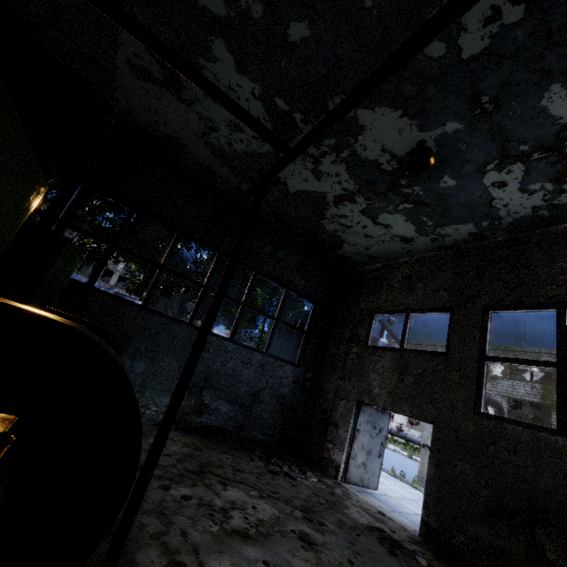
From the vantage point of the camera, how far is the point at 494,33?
367cm

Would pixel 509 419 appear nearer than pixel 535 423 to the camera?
Yes

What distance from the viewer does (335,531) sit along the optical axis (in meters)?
4.82

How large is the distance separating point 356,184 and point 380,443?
295 inches

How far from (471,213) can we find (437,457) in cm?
555

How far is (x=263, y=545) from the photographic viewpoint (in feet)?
12.2

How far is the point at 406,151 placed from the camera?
5680 mm

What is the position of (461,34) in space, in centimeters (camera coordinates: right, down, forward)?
(238, -332, 379)

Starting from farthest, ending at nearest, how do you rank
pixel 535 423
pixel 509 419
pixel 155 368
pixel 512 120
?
pixel 535 423 > pixel 155 368 > pixel 509 419 > pixel 512 120

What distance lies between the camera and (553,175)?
5.19 m

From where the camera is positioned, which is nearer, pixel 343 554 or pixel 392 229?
pixel 343 554

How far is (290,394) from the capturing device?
9422 millimetres

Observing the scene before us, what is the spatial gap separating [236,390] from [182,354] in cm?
197

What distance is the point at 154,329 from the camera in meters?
7.49

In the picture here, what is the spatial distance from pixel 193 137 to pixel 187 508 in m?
7.65

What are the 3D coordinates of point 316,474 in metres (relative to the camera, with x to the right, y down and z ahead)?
(0.92, 5.28, 7.84)

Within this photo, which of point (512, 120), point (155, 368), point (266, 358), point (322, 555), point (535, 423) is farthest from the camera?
point (535, 423)

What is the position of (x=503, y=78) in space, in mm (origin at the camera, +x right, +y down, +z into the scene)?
(3170, -2953, 4082)

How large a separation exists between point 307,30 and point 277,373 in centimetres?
842

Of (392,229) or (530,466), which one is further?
(392,229)

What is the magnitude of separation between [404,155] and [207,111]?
14.3ft

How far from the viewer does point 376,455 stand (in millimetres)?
8406

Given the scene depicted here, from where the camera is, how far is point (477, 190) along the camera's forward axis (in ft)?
19.7
